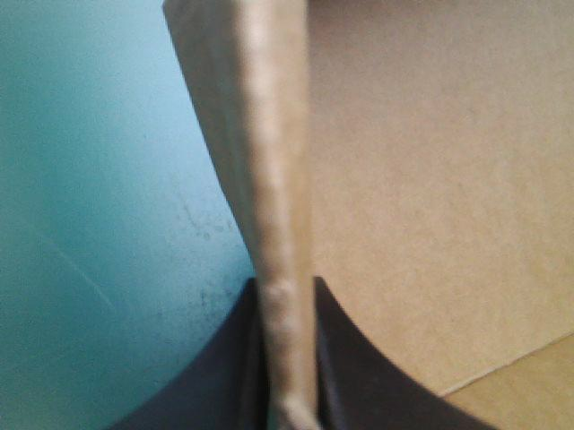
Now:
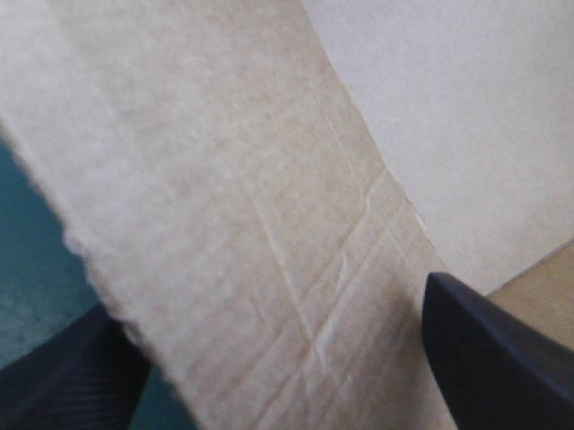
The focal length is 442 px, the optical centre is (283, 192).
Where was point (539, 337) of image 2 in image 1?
on the gripper
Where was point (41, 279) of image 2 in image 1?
[131, 337]
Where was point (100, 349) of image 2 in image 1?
on the gripper
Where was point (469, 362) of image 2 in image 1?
on the gripper
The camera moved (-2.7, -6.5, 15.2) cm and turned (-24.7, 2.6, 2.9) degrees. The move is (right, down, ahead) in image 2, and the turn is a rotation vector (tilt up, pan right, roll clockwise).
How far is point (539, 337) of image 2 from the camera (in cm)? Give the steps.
Match in image 1: it moves with the camera, so can't triangulate
Depth by eye: about 8.5 cm
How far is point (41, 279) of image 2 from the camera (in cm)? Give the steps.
Match in image 1: (131, 337)
Lens distortion: small
With the camera's turn undone = (131, 337) rotated by (24.7, -2.6, -2.9) degrees = (118, 150)
Disparity in y = 150 - 279 = -129 px
Pixels from centre = 150 - 192 = -42 px
Depth = (focal length * move down - pixels from centre * move ahead) / disparity = (442 * (-6.5) - (-42) * 15.2) / (-129) = (-2873 - (-638.4)) / (-129) = -2234.6 / (-129) = 17.3 cm
